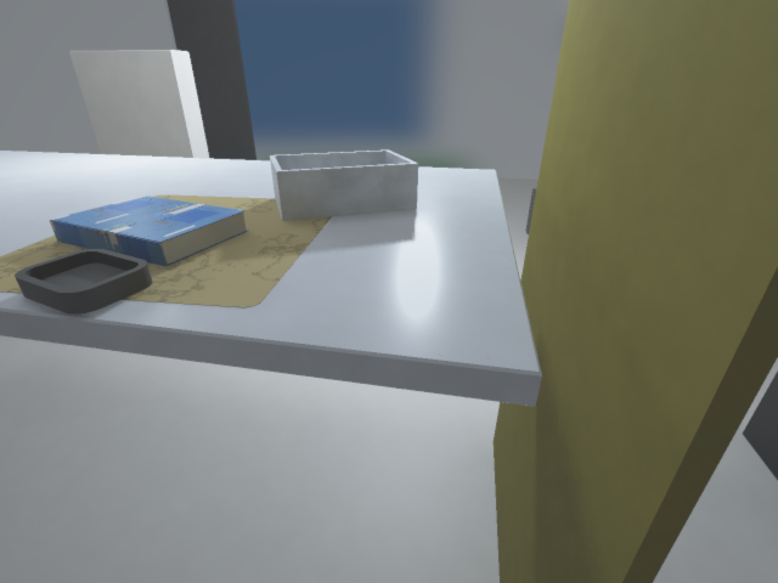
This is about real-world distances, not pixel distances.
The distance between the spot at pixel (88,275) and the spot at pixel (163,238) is 2.8 in.
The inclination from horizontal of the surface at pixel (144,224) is 0°.
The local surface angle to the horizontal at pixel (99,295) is 90°.
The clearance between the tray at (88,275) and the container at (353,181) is 7.7 in.
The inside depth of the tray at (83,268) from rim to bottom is 0.5 in.
